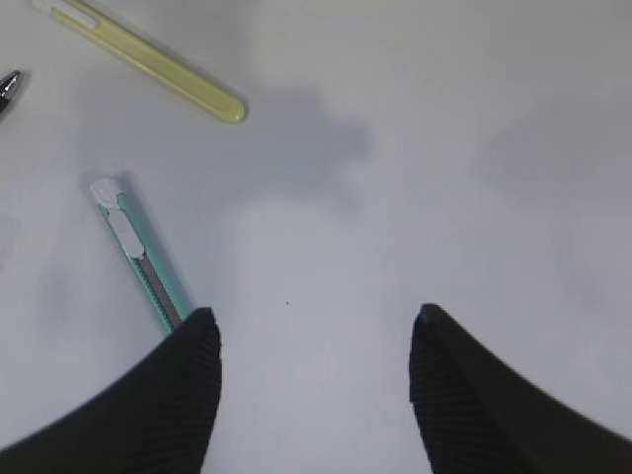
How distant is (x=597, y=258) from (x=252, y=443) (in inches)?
9.34

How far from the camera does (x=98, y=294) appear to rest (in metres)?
0.280

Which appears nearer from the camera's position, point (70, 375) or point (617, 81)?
point (70, 375)

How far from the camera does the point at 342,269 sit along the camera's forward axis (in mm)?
290

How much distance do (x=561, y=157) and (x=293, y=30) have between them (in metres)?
0.180

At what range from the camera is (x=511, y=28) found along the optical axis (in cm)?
29.9

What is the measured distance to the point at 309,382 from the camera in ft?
0.946

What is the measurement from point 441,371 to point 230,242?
0.672 ft

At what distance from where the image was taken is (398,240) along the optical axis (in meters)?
0.293

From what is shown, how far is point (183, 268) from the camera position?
0.929ft

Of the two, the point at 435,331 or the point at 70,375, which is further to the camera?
the point at 70,375

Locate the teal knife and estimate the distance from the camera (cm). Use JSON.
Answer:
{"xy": [138, 261], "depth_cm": 27.2}

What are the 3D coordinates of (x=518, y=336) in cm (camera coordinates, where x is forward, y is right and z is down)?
(29.8, 12.3, 7.3)

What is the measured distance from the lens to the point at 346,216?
0.290 metres

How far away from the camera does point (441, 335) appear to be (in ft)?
0.323

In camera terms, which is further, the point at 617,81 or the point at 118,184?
the point at 617,81

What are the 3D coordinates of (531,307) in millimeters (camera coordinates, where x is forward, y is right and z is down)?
(298, 131, 55)
